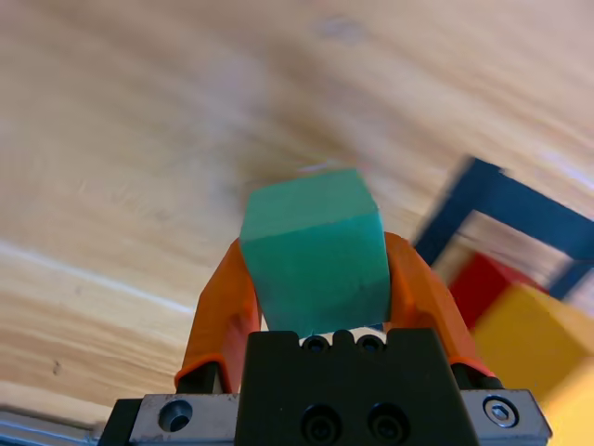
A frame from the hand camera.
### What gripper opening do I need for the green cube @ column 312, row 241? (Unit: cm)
4.2 centimetres

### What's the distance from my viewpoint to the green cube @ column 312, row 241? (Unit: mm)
107 millimetres

